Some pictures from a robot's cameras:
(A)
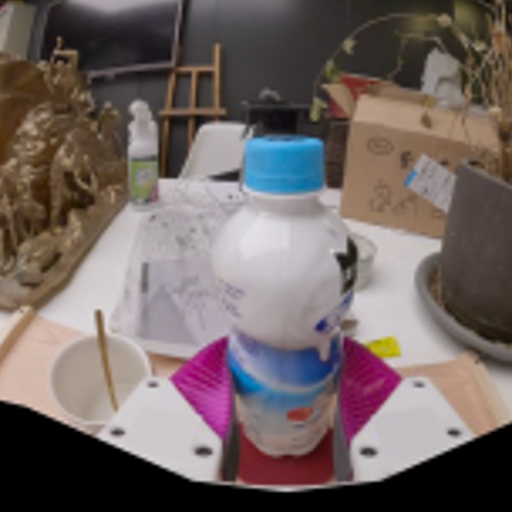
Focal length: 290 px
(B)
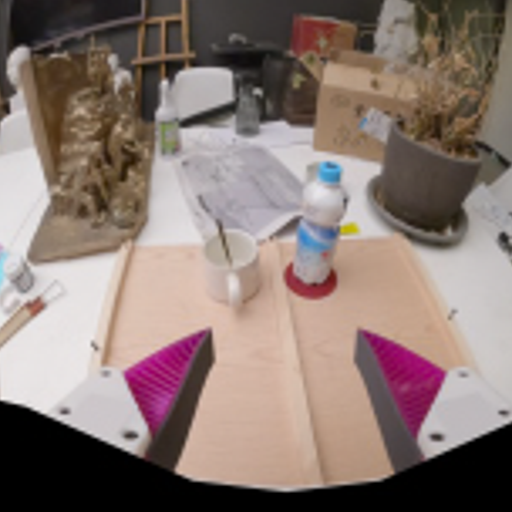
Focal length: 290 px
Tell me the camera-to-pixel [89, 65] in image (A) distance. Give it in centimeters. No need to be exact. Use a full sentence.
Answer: The range from the camera to pixel [89, 65] in image (A) is 174 cm.
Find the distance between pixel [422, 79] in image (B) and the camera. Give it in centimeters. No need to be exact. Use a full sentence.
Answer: Relative to the camera, pixel [422, 79] in image (B) sits at a depth of 46 cm.
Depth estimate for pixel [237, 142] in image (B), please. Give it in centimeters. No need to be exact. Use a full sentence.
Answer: The depth of pixel [237, 142] in image (B) is 85 cm.
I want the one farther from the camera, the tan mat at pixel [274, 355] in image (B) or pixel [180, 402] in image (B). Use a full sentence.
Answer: Comparing pixel [180, 402] in image (B) and the tan mat at pixel [274, 355] in image (B), the more distant object is the tan mat at pixel [274, 355] in image (B).
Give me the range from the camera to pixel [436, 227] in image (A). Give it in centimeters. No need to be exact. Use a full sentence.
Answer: Along the camera's viewing axis, pixel [436, 227] in image (A) is 54 cm out.
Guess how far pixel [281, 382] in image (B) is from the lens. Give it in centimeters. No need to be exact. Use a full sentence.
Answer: Pixel [281, 382] in image (B) lies at roughly 37 cm from the camera.
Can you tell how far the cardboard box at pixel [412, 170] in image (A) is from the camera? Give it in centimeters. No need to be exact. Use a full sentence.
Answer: From where the picture was taken, the cardboard box at pixel [412, 170] in image (A) is about 51 cm away.
